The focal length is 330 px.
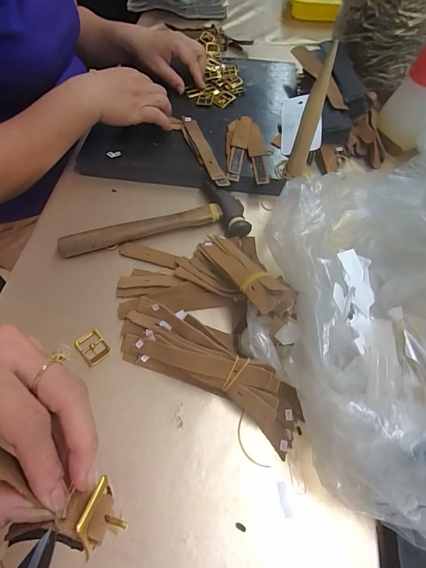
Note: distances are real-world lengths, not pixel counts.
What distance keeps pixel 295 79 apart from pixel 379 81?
12.7 centimetres

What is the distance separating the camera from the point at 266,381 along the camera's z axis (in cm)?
28.6

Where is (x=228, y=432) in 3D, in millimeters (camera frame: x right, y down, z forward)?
(12, 125, 294)

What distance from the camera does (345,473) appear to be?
0.236 m

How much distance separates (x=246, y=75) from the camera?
536 mm

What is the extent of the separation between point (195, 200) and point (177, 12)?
504 millimetres

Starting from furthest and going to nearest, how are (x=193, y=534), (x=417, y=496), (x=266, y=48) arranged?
(x=266, y=48) > (x=193, y=534) > (x=417, y=496)

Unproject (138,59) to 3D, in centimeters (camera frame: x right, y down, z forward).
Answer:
(-11.5, -35.0, 49.3)

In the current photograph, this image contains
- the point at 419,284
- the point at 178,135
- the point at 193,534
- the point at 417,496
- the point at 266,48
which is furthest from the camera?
the point at 266,48

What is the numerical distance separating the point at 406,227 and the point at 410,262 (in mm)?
35

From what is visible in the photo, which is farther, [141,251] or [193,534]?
[141,251]

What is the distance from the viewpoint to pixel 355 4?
18.86 inches

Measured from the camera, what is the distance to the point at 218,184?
1.341 feet

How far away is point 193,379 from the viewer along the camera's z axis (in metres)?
0.301

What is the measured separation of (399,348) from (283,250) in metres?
0.125

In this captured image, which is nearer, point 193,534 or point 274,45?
point 193,534

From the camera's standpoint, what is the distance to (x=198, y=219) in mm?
390

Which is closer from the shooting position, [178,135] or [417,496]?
[417,496]

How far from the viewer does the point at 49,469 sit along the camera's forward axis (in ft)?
0.488

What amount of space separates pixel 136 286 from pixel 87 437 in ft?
0.681

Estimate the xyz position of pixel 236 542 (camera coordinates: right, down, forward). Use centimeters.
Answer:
(1.6, 18.7, 25.7)

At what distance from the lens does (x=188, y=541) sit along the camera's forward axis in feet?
0.840

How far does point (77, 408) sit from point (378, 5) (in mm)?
611
